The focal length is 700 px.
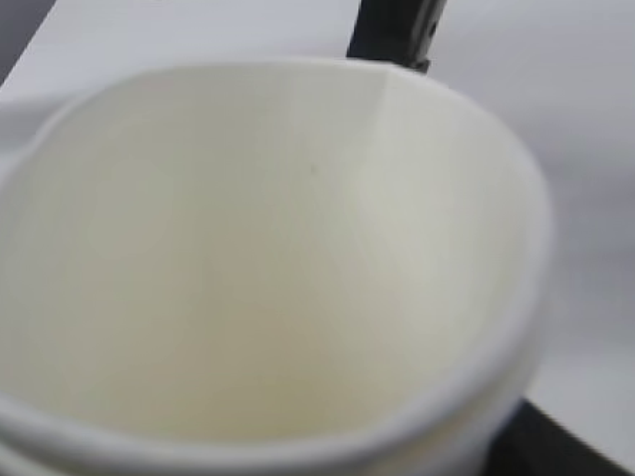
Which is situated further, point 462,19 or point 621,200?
point 462,19

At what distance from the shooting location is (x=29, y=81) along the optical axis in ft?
1.641

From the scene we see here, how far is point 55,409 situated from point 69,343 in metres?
0.011

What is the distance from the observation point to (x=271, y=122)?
0.111 metres

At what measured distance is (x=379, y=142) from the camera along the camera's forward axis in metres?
0.108

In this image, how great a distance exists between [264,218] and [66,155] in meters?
0.035

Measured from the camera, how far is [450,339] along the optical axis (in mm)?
105

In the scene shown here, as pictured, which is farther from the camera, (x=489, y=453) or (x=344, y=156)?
(x=344, y=156)

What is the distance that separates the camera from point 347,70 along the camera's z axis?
0.350 feet

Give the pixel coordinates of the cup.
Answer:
(238,278)

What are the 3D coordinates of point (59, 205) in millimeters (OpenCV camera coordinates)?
(-35, -4, 95)

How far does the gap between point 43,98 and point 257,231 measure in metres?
0.409

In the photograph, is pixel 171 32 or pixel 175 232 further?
pixel 171 32

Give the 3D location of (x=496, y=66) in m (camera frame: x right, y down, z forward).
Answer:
(0.107, -0.103, 0.430)

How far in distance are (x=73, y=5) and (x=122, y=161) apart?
585mm

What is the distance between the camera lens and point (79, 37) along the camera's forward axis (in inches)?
21.80

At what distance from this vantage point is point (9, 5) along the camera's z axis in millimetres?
656

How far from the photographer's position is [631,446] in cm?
22.5
